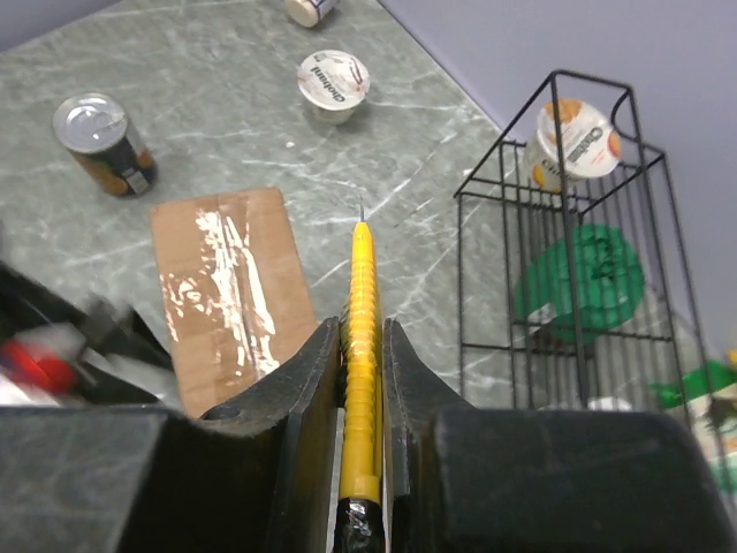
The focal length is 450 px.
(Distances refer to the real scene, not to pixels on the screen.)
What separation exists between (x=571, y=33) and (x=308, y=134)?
34.9 centimetres

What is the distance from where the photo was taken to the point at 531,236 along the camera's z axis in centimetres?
63.5

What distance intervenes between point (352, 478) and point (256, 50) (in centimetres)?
70.0

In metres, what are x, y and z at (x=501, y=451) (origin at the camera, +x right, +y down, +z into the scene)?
(0.009, 0.013, 0.032)

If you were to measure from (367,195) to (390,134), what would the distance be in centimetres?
10.6

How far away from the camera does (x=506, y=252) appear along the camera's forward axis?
0.623 meters

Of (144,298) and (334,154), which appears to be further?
(334,154)

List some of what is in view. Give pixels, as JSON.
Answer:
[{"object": "fine metal point", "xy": [362, 214]}]

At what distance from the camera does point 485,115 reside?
0.689 meters

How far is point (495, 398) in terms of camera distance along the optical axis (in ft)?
1.845

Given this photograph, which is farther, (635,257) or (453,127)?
(453,127)

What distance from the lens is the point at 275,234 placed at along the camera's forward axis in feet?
1.159

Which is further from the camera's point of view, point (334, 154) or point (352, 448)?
point (334, 154)

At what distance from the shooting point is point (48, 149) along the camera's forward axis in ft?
1.870

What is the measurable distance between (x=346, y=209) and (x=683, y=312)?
0.490 m

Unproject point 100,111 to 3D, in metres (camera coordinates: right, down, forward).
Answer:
(-0.296, -0.174, 0.479)

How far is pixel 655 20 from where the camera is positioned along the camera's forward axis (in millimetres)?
433

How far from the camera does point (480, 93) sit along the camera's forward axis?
0.683m
